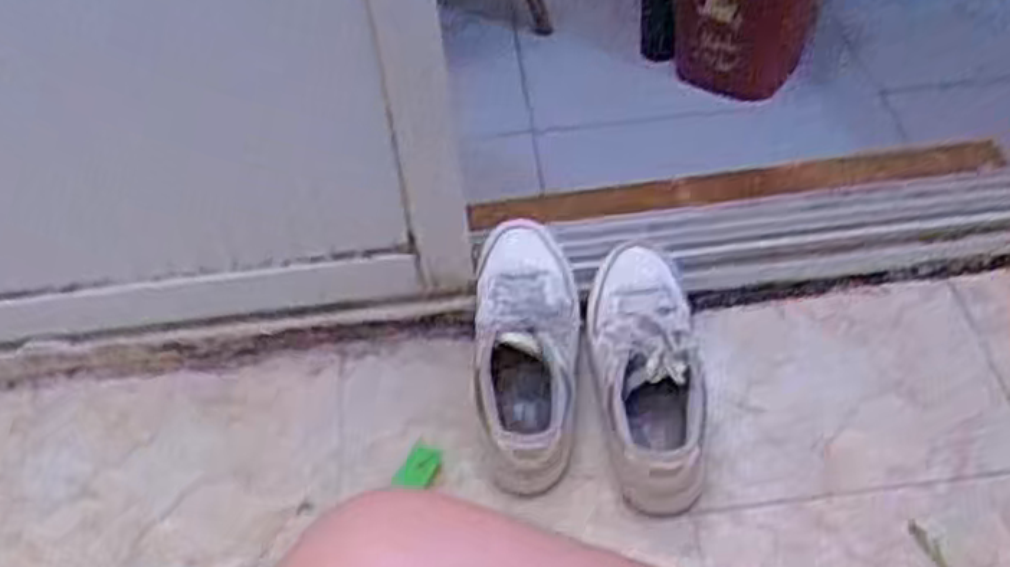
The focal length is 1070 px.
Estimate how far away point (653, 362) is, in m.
0.90
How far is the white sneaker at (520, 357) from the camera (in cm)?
96.1
